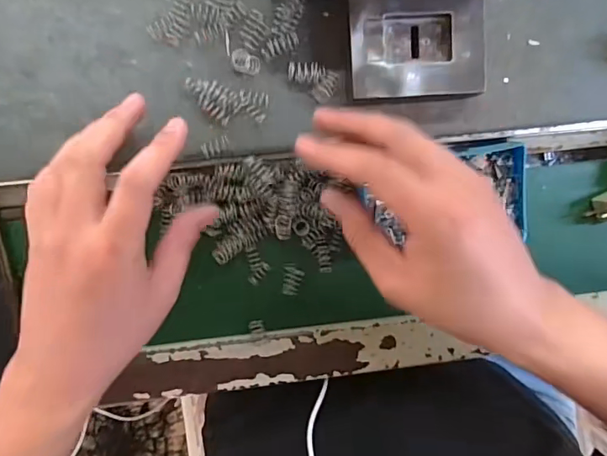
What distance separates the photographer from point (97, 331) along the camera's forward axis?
0.840 feet

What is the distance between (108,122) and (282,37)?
4.50 inches

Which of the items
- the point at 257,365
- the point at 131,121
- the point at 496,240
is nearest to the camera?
the point at 496,240

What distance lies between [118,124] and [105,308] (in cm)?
9.6

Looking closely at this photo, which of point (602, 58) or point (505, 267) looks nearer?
point (505, 267)

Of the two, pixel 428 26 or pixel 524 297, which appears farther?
pixel 428 26

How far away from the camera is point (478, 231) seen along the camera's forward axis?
0.227 meters

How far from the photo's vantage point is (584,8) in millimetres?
317

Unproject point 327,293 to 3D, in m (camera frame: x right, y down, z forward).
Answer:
(0.018, 0.048, 0.363)

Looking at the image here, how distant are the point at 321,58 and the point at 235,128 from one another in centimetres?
7.0

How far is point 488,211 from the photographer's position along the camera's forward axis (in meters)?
0.236

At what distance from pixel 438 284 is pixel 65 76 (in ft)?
0.819

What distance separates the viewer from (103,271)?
24.7cm

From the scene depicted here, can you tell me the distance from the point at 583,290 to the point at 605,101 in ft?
0.466

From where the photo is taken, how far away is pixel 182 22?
0.295 m

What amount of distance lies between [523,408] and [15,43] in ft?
1.394

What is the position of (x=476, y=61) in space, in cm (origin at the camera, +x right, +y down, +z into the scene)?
(10.3, -9.9, 29.3)

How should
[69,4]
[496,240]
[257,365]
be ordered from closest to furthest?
[496,240] < [69,4] < [257,365]

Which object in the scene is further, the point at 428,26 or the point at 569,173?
the point at 569,173

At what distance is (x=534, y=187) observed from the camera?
14.48 inches

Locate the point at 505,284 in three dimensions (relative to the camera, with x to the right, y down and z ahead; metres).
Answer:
(0.095, 0.027, 0.232)

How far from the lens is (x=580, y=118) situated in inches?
13.16

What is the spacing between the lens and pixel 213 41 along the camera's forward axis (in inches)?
11.82
